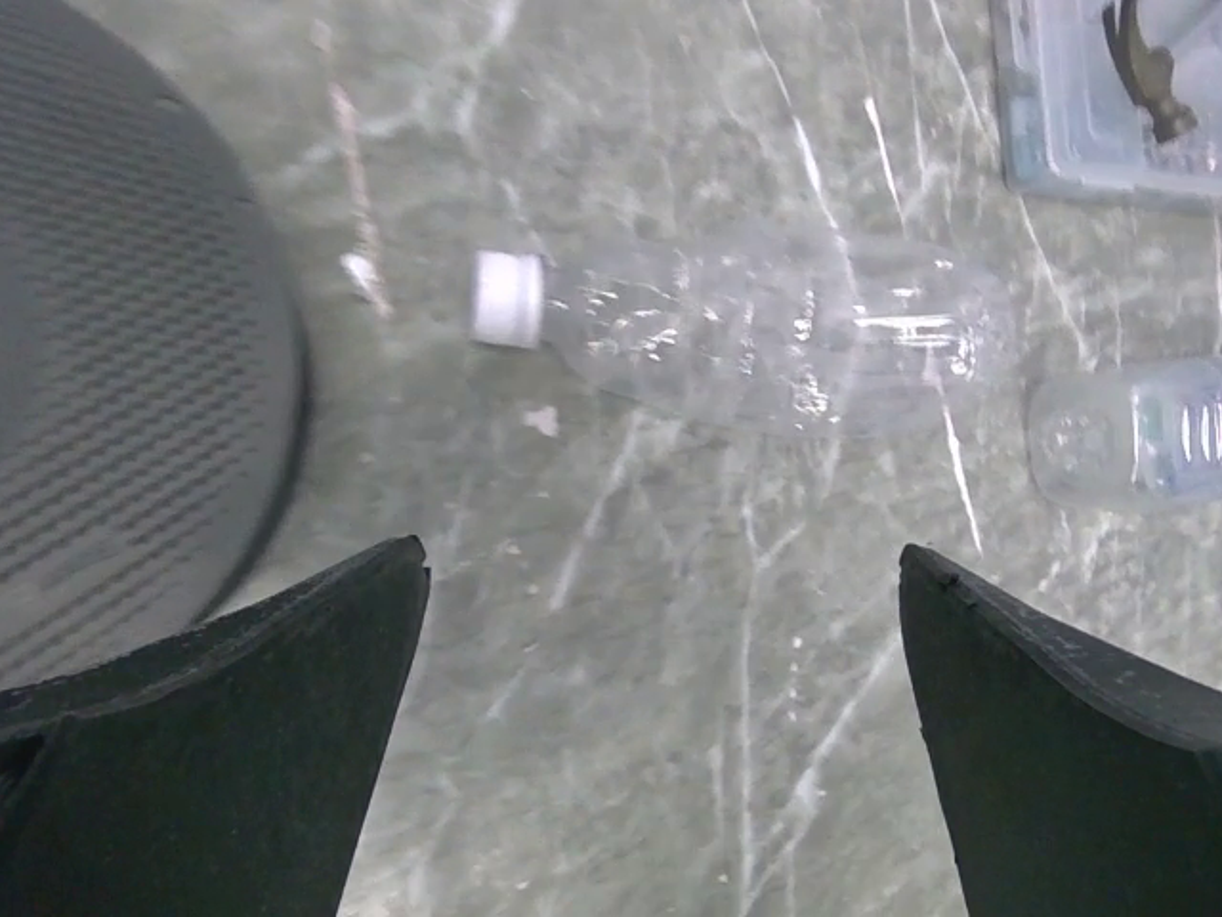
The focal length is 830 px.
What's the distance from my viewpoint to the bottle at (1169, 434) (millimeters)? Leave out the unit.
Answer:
353
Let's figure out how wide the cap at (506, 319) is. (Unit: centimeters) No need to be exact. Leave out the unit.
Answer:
2
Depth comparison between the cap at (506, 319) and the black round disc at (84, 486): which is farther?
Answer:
cap
